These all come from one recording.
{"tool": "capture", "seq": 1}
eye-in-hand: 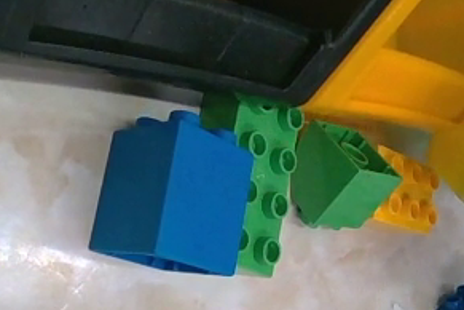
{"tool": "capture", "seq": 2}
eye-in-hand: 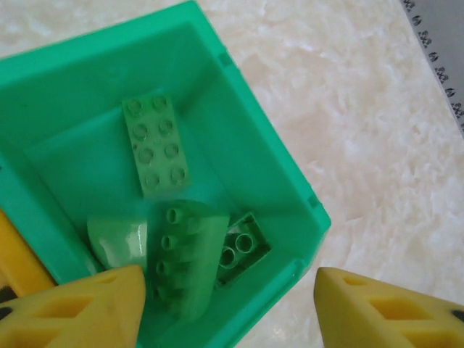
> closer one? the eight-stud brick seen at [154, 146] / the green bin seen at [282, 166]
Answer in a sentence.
The nearer to the camera, of the eight-stud brick seen at [154, 146] and the green bin seen at [282, 166], is the green bin.
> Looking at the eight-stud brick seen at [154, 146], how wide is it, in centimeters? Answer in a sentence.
For the eight-stud brick seen at [154, 146], the width is 3 centimeters.
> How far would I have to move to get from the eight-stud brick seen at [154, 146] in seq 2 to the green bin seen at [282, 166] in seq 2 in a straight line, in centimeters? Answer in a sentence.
A string stretched from the eight-stud brick seen at [154, 146] in seq 2 to the green bin seen at [282, 166] in seq 2 would measure 8 centimeters.
